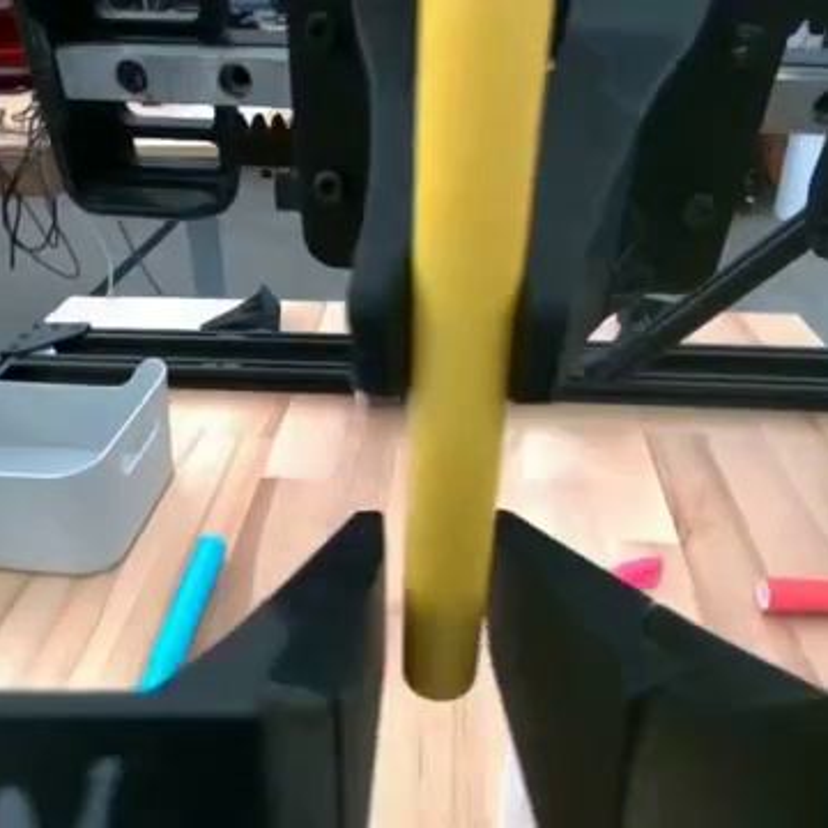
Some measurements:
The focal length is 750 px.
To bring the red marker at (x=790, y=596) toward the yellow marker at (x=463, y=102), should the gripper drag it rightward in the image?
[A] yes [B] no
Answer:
[B] no
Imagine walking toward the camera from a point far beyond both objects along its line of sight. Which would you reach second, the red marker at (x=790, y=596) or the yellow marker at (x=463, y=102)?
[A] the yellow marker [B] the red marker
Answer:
[A] the yellow marker
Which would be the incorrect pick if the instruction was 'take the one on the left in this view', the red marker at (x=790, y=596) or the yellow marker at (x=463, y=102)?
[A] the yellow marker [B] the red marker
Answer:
[B] the red marker
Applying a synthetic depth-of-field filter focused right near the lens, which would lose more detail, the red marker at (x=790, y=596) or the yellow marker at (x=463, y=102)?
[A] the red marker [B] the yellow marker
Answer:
[A] the red marker
